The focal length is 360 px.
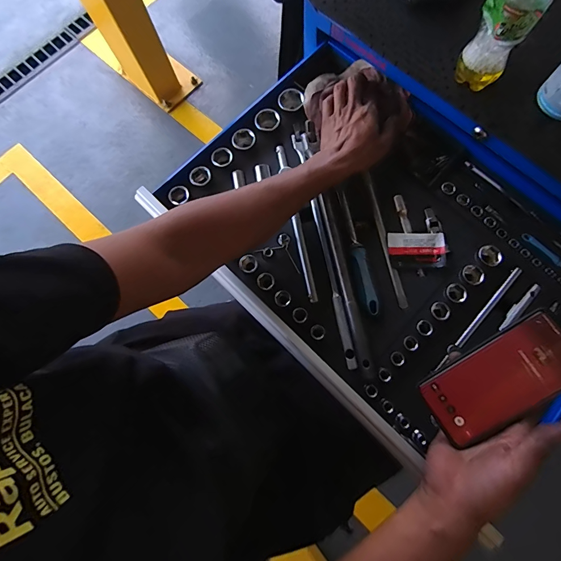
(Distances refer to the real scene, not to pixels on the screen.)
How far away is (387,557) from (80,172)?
1.678 m

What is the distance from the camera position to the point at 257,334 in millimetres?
672

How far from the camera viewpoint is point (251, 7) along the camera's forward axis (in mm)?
1719

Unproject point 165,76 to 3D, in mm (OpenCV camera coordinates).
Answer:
(-523, -944, 1588)

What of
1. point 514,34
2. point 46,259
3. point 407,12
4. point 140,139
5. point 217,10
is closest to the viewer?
point 46,259

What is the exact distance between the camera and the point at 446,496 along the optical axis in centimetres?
37.7

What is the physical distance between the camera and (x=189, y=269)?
0.372 metres

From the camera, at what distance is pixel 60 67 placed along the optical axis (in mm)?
1652

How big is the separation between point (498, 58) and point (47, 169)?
68.15 inches

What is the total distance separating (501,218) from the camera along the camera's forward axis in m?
0.501

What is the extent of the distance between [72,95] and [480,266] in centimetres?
183.1

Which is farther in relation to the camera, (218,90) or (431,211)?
(218,90)

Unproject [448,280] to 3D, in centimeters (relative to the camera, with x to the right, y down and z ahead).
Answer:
(23.3, -0.3, 49.1)

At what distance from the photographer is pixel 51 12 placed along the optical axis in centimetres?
174.4

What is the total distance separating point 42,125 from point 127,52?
502 millimetres

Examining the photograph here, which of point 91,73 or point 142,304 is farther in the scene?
point 91,73

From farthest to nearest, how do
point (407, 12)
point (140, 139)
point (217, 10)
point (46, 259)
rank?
point (217, 10)
point (140, 139)
point (407, 12)
point (46, 259)

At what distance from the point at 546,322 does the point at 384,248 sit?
0.680ft

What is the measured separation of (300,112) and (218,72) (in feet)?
4.534

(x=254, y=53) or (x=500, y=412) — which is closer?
(x=500, y=412)

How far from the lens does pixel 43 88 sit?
1.614 metres

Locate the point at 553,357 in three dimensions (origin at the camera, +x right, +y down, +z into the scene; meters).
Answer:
(0.284, 0.077, 0.372)

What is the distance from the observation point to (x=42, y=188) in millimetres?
1551
